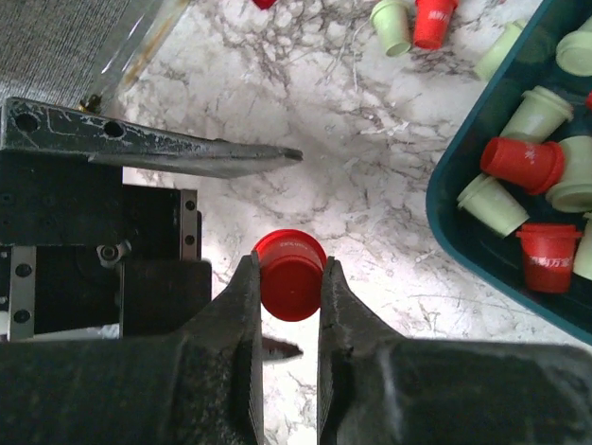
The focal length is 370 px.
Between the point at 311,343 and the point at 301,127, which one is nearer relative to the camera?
the point at 311,343

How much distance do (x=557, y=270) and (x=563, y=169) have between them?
65 mm

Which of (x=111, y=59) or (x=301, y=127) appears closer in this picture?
(x=301, y=127)

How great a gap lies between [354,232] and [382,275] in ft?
0.159

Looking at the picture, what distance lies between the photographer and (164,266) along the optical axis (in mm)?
196

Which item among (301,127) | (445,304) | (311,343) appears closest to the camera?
(311,343)

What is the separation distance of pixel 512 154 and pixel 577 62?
0.087m

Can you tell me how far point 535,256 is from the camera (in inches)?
9.38

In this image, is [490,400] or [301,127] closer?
[490,400]

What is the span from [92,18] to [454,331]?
725mm

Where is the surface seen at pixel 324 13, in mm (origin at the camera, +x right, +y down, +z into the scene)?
(33, -236, 417)

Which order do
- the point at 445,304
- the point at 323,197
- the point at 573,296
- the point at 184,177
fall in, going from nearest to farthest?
1. the point at 573,296
2. the point at 445,304
3. the point at 323,197
4. the point at 184,177

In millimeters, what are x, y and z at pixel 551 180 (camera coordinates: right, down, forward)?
(166, -27, 237)

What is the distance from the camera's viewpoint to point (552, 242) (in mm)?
232

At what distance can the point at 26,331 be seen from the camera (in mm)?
162

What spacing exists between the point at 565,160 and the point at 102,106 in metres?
0.676

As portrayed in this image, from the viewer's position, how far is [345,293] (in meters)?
0.105

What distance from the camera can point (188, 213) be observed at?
0.705 feet

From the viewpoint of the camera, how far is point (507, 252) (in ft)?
0.888

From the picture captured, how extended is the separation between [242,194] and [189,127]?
0.154 meters

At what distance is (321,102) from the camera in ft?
1.306

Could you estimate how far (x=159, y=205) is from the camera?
214mm

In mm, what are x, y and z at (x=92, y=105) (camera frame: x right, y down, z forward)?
(-347, -199, 631)
